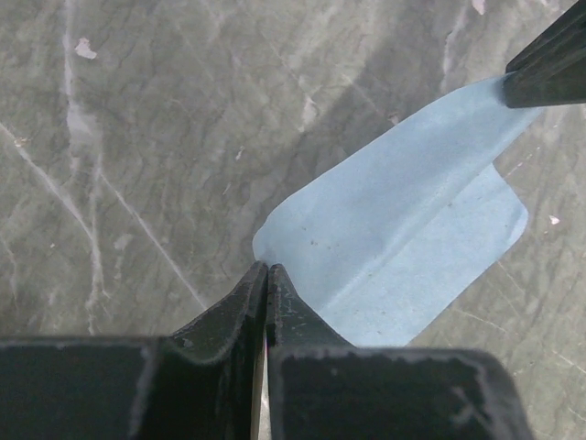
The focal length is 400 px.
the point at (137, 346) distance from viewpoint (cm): 3.4
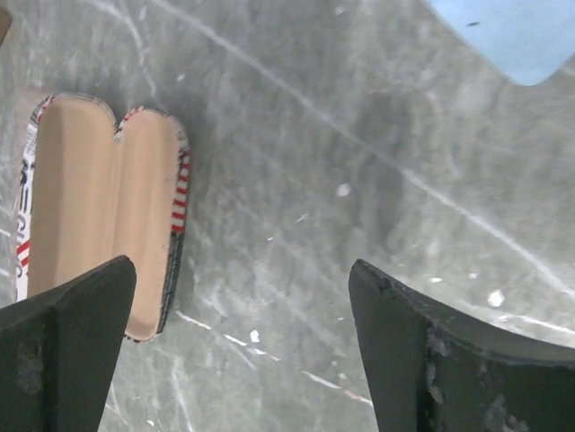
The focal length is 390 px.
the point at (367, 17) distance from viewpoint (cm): 20.9
